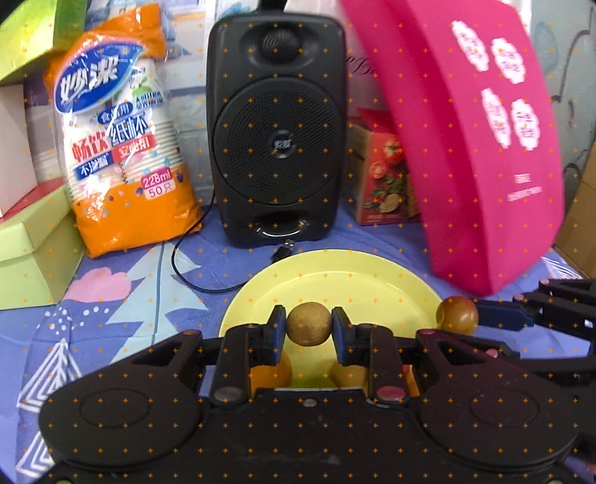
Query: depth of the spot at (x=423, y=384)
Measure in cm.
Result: 7.6 centimetres
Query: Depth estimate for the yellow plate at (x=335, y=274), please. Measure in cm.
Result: 25.4 centimetres
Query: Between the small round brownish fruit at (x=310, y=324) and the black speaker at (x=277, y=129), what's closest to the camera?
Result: the small round brownish fruit
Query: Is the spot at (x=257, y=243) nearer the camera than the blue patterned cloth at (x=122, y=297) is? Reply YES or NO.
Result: NO
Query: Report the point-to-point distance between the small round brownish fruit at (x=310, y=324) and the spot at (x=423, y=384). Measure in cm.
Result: 6.9 centimetres
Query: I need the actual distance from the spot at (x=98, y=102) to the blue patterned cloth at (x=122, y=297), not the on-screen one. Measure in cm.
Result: 19.2 centimetres
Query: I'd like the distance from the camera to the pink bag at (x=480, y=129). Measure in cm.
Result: 20.9 centimetres
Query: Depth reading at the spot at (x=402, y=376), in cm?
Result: 6.8 centimetres
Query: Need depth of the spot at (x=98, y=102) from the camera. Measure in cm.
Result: 18.5 centimetres
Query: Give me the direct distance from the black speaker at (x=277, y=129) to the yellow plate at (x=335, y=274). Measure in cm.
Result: 13.9 centimetres
